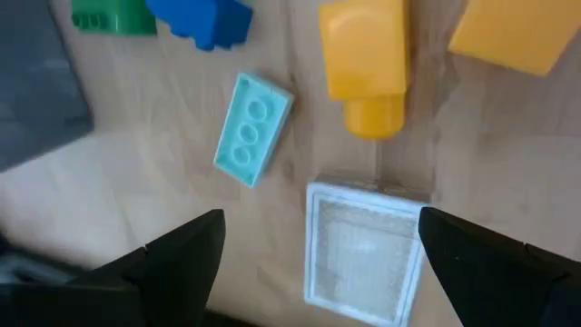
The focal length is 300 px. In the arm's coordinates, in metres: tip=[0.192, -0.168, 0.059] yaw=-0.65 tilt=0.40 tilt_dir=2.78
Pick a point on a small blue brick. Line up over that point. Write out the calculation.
Small blue brick: at (260, 103)
Spot straight below the gripper: (360, 142)
Offset right in the picture ≈ -0.058 m
Offset up in the picture ≈ 0.022 m
Picture right, in the arm's axes = (cos(yaw), sin(yaw)) = (cos(-0.65), sin(-0.65)) = (0.796, -0.605)
Picture up, in the arm's axes = (-sin(yaw), cos(yaw)) = (0.605, 0.796)
Move = offset right × picture right + offset up × picture up = -0.058 × (0.796, -0.605) + 0.022 × (0.605, 0.796) = (-0.033, 0.053) m
Target = tip + move = (0.192, -0.168) + (-0.033, 0.053) = (0.159, -0.115) m
Distance to move = √((-0.033)² + 0.053²) = 0.062 m
Lined up already (within 0.02 m)? 0.062 ≥ 0.02, so no
